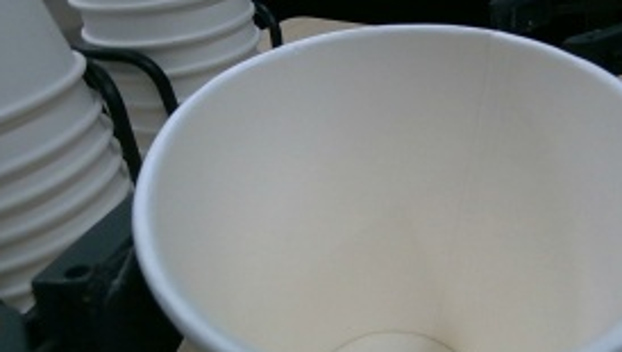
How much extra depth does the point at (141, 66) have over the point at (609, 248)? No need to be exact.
155 mm.
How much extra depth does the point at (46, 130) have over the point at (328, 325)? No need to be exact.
53 mm.
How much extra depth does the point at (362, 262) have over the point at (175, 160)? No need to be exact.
40 mm.
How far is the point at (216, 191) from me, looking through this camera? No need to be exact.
88 mm.
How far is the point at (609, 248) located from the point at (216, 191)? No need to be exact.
65 mm.
